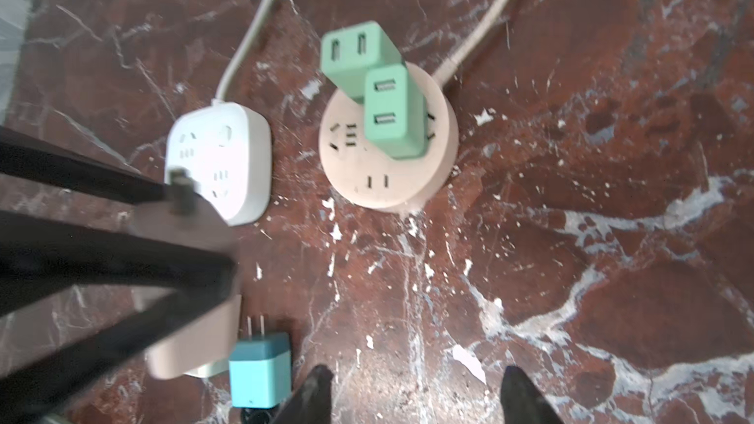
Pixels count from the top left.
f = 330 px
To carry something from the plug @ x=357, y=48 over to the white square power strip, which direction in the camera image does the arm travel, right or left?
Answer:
left
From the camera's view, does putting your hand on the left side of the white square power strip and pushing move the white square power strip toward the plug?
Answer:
yes
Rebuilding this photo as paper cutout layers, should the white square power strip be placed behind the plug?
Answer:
yes
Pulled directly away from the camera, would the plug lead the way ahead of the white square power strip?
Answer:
no
